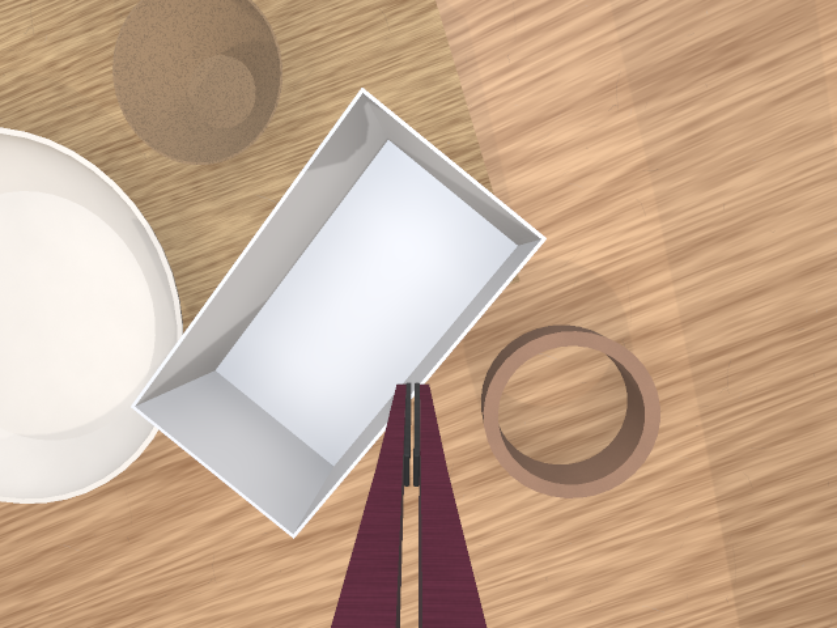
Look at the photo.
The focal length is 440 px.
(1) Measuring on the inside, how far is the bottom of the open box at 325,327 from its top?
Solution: 6.9 centimeters.
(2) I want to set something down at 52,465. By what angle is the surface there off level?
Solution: 32 deg.
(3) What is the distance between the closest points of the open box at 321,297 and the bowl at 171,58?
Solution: 4.4 centimeters.
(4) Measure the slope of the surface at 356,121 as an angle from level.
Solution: 90 deg.
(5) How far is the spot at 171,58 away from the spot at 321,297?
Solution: 15.2 centimeters.
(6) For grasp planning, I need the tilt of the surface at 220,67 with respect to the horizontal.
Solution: 0 deg.
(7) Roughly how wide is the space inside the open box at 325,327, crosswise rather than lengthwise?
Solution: 9.3 centimeters.
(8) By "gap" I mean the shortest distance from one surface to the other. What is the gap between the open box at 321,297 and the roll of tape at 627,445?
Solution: 3.0 centimeters.
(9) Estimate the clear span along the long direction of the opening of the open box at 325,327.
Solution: 17.1 centimeters.
